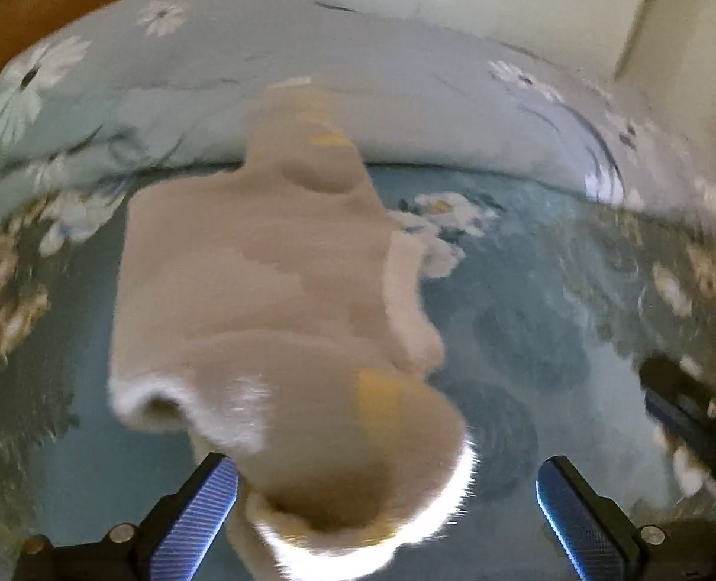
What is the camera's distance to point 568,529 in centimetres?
7.1

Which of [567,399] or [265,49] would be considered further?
[265,49]

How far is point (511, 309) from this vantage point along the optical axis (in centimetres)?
32.9

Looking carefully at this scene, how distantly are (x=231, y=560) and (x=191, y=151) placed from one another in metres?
0.491

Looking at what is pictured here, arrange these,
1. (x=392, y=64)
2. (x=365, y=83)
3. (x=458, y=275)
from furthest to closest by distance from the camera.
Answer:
(x=392, y=64) → (x=365, y=83) → (x=458, y=275)

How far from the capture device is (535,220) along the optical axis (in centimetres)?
41.8

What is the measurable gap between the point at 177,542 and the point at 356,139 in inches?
18.55

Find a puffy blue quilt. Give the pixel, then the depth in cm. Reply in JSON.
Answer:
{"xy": [271, 81], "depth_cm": 55.9}

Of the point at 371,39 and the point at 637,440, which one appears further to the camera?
the point at 371,39

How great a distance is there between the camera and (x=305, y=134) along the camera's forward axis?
1.429ft

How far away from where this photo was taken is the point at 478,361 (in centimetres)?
29.3

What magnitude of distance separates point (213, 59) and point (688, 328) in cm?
99.0

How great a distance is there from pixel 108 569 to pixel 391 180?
18.24 inches

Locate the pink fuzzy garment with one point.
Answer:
[271,299]

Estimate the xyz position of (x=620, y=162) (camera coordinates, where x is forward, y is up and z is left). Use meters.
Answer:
(0.473, 0.237, -0.431)

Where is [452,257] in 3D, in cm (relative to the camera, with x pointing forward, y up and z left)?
(36.9, 3.5, -9.8)

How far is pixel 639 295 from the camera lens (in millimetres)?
349

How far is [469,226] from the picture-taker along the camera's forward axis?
403 millimetres

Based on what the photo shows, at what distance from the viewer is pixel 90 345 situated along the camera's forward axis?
0.976 ft
